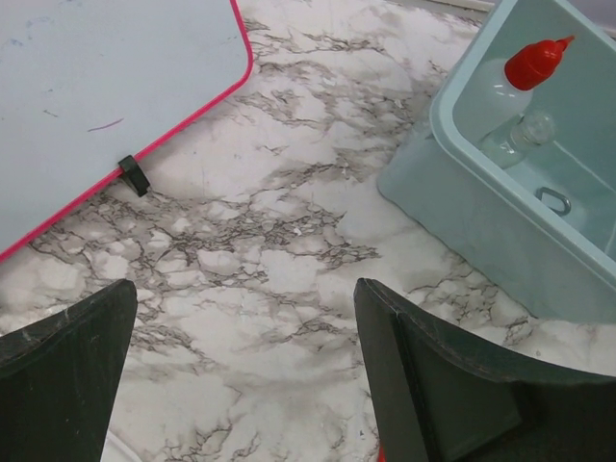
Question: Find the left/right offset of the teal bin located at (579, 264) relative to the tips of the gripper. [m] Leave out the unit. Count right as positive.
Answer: 0.256

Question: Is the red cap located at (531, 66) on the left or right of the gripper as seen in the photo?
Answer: right

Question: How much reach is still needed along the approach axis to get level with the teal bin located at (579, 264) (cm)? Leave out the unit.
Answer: 11.0

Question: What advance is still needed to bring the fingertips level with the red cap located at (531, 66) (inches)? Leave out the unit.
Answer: 10.0

